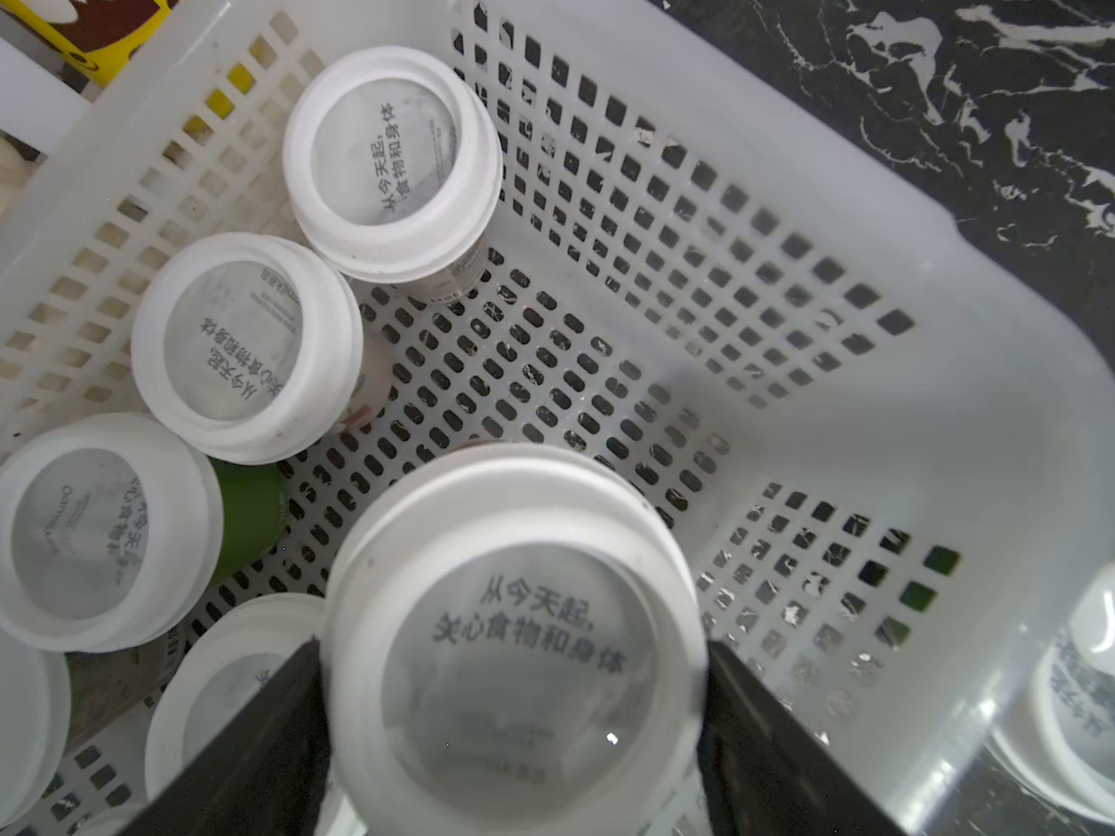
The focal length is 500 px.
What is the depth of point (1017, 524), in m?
0.112
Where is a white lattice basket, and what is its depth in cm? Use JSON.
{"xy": [820, 299], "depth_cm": 14.1}
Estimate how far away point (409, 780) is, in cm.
8.6
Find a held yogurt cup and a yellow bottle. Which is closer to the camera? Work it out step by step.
Held yogurt cup: at (516, 646), depth ≈ 8.7 cm
Yellow bottle: at (89, 1), depth ≈ 17.1 cm
Compare the depths: 8.7 < 17.1
Closer to the camera: held yogurt cup
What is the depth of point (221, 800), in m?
0.061
